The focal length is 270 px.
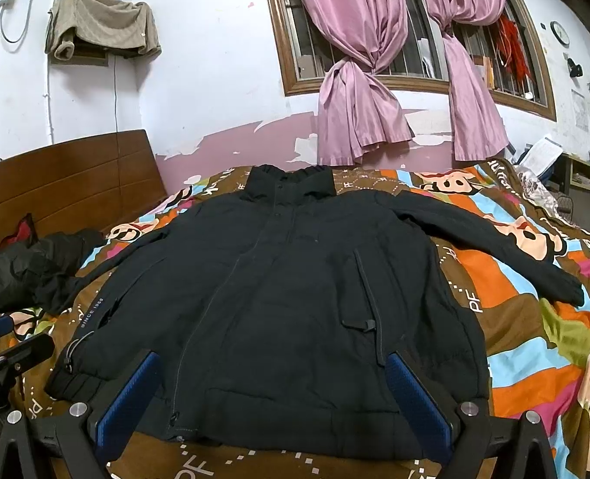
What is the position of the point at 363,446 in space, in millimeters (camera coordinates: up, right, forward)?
(-141, 52, 138)

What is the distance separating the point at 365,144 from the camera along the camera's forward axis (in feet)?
3.667

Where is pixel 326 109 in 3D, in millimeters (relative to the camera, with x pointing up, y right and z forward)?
(609, 155, 1130)

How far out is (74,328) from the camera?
27.5 centimetres

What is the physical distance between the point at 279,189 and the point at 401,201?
283mm

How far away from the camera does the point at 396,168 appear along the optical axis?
1.219 metres

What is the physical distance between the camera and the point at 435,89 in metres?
1.024

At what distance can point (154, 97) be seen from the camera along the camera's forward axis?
3.921 feet

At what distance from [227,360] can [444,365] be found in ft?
0.625

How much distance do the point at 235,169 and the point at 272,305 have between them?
972 mm

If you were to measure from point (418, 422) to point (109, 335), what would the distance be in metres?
0.288

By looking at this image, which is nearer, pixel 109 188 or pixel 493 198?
pixel 493 198

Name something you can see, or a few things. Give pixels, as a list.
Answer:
- beige cloth (104, 23)

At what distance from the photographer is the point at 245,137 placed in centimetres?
127.5

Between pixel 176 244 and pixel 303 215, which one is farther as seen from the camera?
pixel 303 215

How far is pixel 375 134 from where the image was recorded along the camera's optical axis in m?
1.101

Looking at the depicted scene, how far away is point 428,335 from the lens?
21.8 centimetres
